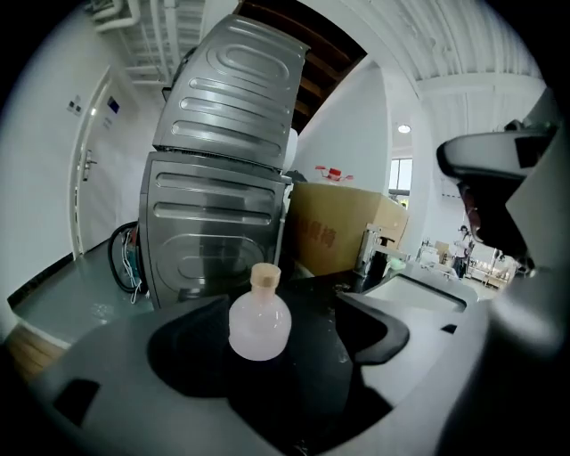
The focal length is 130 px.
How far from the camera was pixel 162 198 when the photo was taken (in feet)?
1.077

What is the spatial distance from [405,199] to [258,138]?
6684 millimetres

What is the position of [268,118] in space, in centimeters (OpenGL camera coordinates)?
(-6.2, 41.7, -42.1)

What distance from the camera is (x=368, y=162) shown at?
93.9 cm

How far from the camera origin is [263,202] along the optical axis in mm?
496

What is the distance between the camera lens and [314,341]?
6.00 inches

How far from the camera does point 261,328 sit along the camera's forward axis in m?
0.119

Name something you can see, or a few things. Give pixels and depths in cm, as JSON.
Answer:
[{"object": "dark counter", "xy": [312, 298], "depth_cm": 25.1}, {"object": "cardboard box", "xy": [342, 236], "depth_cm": 51.6}, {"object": "bottle", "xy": [259, 316], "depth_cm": 12.1}, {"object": "grey washer", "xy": [217, 222], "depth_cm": 43.3}]

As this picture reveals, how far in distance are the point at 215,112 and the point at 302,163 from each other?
156.0 cm

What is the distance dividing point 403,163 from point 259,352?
291.16 inches

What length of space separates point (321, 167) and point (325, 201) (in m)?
0.244

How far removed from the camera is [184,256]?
1.310 ft

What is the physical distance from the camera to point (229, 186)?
0.424 m

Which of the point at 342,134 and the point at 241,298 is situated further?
the point at 342,134

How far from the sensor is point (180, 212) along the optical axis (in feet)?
1.202

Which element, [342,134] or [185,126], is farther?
[342,134]

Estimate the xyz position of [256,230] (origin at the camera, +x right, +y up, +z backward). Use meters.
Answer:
(-0.108, -0.003, -0.510)
